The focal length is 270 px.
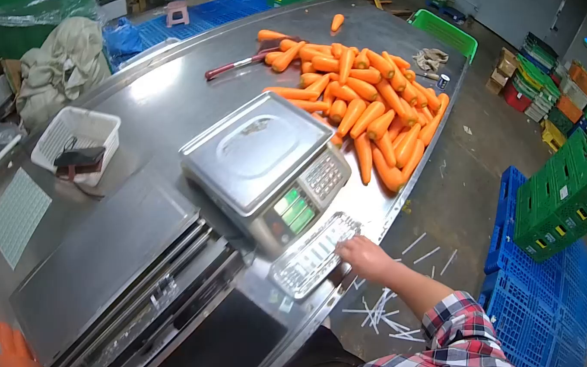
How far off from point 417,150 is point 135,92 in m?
1.049

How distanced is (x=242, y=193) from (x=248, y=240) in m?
0.105

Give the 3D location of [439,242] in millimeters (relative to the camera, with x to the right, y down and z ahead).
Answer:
(947, 402, 1519)

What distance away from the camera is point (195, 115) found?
0.807m

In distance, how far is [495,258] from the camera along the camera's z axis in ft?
4.536

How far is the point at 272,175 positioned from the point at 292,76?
59.1cm

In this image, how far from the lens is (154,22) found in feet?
7.537

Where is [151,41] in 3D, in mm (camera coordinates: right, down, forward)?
(-1384, -1347, 2026)

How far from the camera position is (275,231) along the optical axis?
0.582m

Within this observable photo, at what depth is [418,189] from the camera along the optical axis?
1776 mm

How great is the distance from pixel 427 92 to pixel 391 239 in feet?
3.005

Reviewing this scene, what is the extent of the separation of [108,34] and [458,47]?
2.790m

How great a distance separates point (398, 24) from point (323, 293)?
1.846 meters

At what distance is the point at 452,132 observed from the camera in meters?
2.145

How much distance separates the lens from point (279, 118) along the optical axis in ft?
2.282

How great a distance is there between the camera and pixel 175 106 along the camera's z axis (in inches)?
32.20

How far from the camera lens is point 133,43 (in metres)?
1.926

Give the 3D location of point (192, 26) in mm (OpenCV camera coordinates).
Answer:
(-1078, -1642, 2294)
